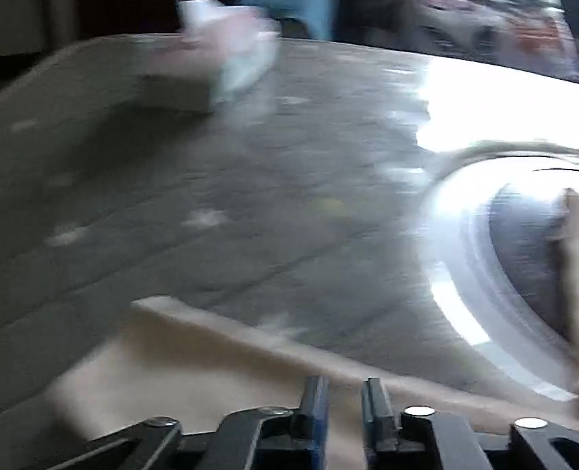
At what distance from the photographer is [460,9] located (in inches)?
54.15

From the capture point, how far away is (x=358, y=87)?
489 millimetres

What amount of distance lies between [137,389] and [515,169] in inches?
12.72

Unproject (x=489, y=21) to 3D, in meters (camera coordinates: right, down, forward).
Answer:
(0.584, -0.657, 1.369)

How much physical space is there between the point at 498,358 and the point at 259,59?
1.161 ft

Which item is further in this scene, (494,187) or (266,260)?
(494,187)

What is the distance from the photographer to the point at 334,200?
1.100 ft

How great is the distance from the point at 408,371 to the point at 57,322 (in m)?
0.182

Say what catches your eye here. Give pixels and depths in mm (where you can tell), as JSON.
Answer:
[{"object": "round glass turntable", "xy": [479, 263]}, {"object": "tissue box", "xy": [231, 63], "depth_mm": 415}]

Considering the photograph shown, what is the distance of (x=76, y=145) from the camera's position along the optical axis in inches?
15.55

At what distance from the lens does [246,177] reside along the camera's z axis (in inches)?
14.04

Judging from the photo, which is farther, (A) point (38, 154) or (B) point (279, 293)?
(A) point (38, 154)

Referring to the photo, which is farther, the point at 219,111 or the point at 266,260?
the point at 219,111

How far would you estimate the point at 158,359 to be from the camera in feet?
0.755

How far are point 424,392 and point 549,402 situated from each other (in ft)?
0.210

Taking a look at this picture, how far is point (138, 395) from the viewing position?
21.5 centimetres

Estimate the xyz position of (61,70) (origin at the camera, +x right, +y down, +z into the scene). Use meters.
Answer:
(-0.270, -0.194, 0.539)

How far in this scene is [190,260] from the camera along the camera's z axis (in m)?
0.289
